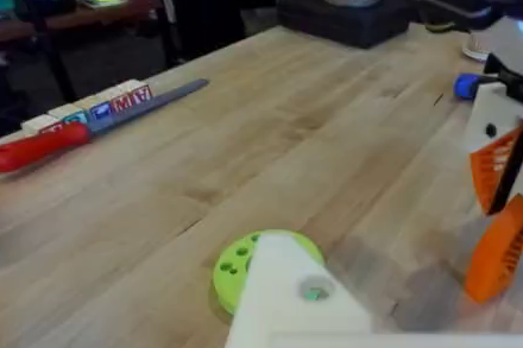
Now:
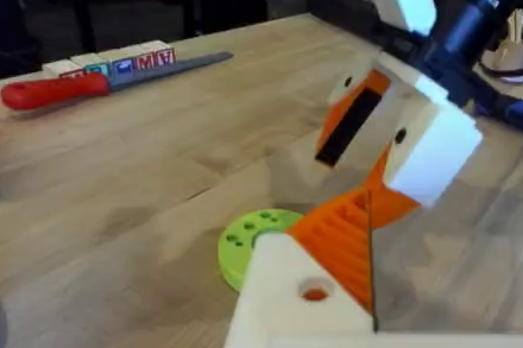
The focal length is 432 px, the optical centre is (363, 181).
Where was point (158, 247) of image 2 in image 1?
[156, 287]
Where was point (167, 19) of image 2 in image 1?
[149, 51]
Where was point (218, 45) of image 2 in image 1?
[193, 74]
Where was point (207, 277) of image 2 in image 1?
[207, 309]
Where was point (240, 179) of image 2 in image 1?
[229, 206]
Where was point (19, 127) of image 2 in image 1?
[7, 189]
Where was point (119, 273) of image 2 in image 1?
[120, 319]
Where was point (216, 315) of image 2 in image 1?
[220, 345]
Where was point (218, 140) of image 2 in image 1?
[203, 170]
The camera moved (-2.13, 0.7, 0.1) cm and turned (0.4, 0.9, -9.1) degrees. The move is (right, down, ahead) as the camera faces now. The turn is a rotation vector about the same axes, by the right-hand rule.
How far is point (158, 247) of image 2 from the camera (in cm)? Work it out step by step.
Match in image 1: (156, 287)
Lens distortion: small
Without the rotation = (156, 287) rotated by (-0.4, -0.9, 9.1) degrees = (133, 256)
Shift in x = 133 - 158 = -25 px
Pixels from centre = 133 - 363 = -230 px
Depth = (focal length * move right - pixels from centre * move ahead) / shift = (432 * (-2.13) - (-230) * 0.1) / (-25) = (-920.16 - (-23)) / (-25) = -897.16 / (-25) = 35.9 cm
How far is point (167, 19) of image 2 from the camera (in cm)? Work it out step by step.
Match in image 1: (149, 51)
Lens distortion: small
Without the rotation = (149, 51) rotated by (-0.4, -0.9, 9.1) degrees = (164, 20)
Shift in x = 164 - 167 = -3 px, too small to triangulate
Estimated depth ~ 287.7 cm
